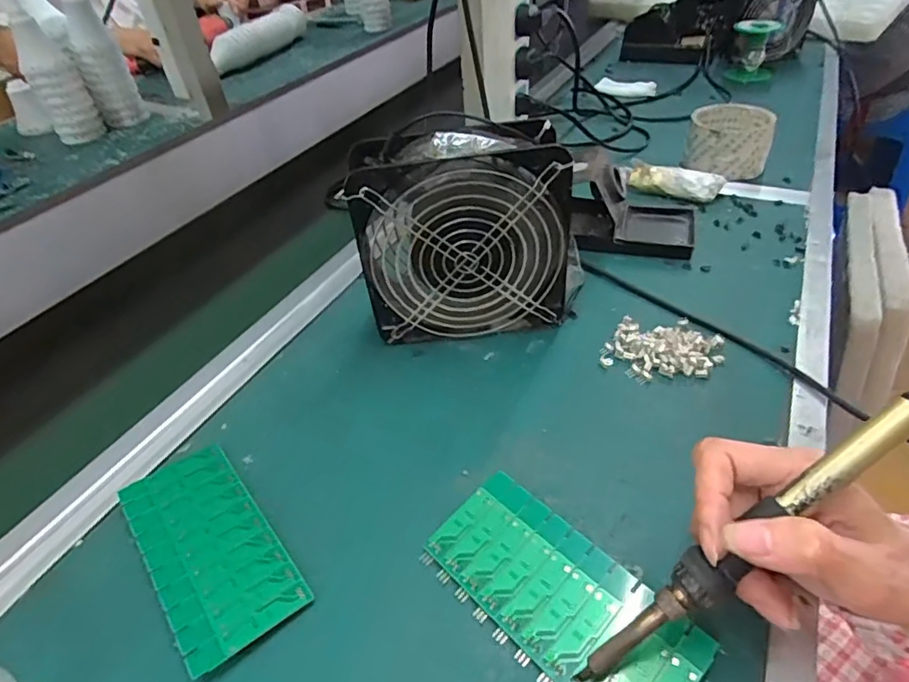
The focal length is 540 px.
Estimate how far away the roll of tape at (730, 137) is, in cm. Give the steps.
Edge pixels: (686, 141), (773, 140)
Real size ≈ 9.6 cm
Size in the image = √((773 − 686)² + (141 − 140)²) = 87 px
Depth = focal length × real size ÷ size in the image = 540 × 9.6 ÷ 87 = 59.6 cm
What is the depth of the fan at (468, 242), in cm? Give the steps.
Edge pixels: (327, 204), (570, 204)
Real size ≈ 18.1 cm
Size in the image = 570 − 327 = 243 px
Depth = focal length × real size ÷ size in the image = 540 × 18.1 ÷ 243 = 40.2 cm
